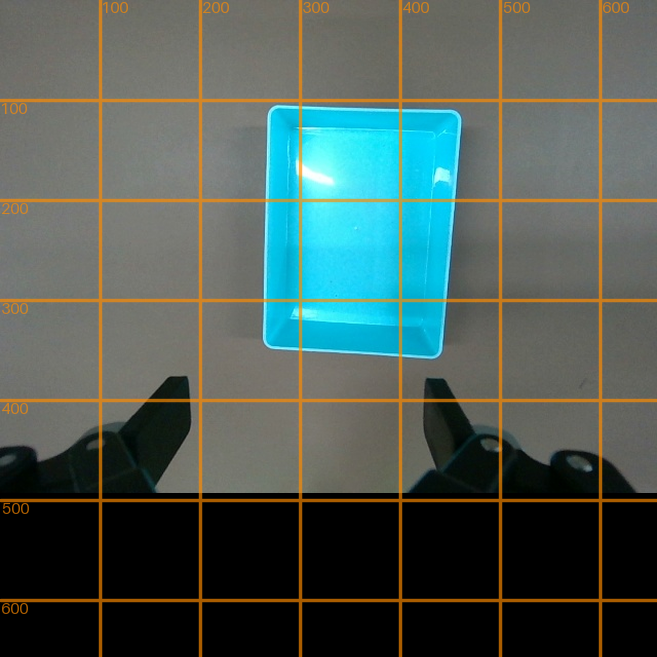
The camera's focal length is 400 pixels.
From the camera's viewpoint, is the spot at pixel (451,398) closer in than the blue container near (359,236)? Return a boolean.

True

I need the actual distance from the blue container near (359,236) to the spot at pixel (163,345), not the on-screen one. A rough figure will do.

37 cm

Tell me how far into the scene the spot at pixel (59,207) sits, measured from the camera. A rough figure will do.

64 cm

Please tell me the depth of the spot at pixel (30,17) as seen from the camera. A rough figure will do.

60 cm

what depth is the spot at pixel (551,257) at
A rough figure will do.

60 cm

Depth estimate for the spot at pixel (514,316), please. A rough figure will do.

62 cm

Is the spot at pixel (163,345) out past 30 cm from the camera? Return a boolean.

True

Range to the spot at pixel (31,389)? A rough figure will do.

68 cm

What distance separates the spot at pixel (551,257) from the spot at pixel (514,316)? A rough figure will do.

11 cm

